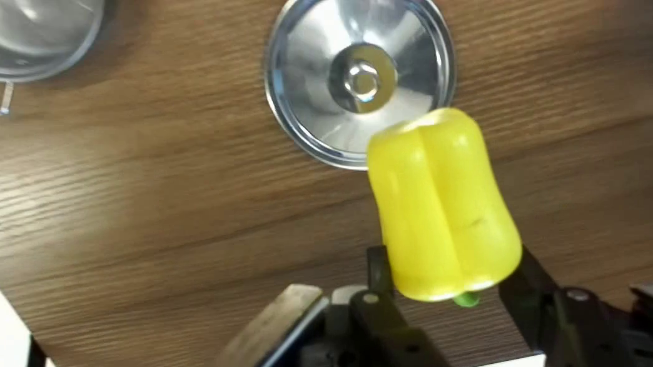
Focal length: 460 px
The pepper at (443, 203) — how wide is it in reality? Around 4.1 centimetres.
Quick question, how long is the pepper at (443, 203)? Around 6.1 centimetres.
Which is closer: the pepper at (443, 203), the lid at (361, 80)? The pepper.
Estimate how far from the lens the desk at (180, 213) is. Around 27.6 centimetres.
